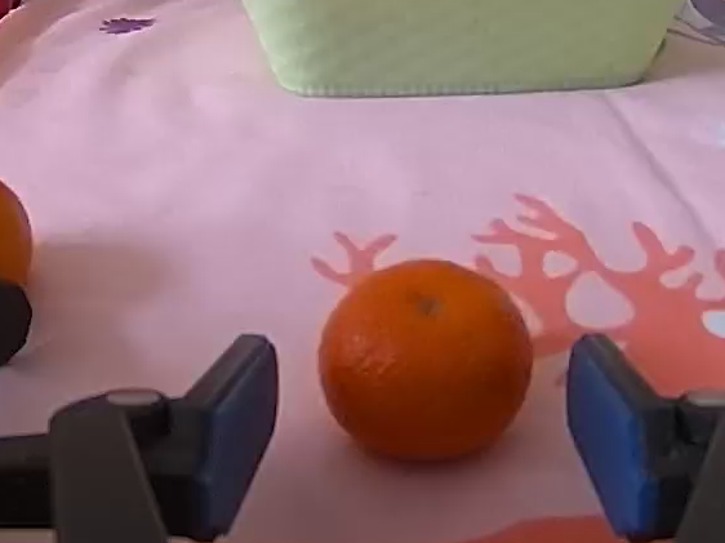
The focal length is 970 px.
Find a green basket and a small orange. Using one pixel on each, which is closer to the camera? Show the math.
Green basket: pixel (450, 13), depth ≈ 29.8 cm
Small orange: pixel (422, 351), depth ≈ 15.5 cm
Compare the depths: 15.5 < 29.8
Closer to the camera: small orange
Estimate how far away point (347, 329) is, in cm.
16.1
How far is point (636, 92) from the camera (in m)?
0.32
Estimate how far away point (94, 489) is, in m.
0.07
